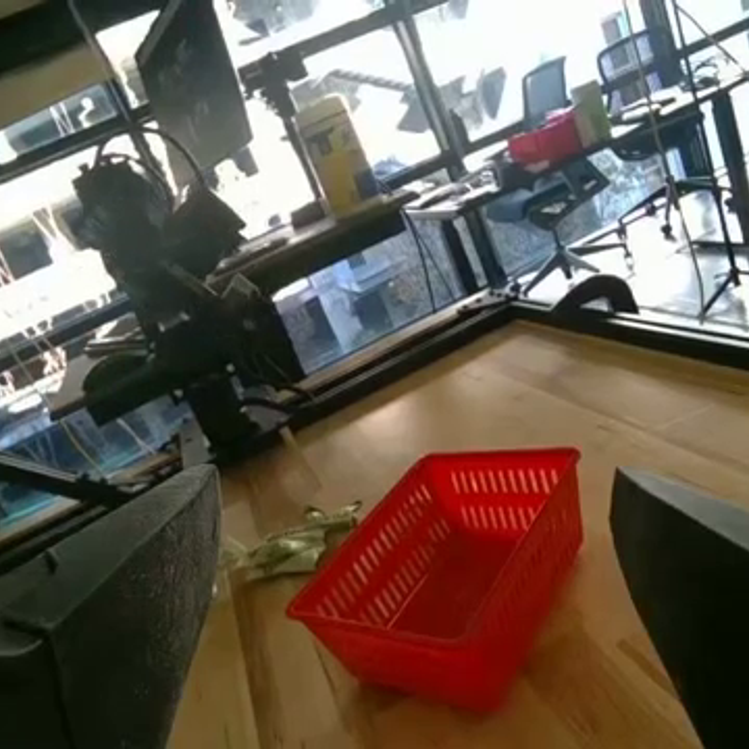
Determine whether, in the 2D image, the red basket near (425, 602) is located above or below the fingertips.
below

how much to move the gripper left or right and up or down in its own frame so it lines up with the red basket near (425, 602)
right 2.6 centimeters; down 20.5 centimeters

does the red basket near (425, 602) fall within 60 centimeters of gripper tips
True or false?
true

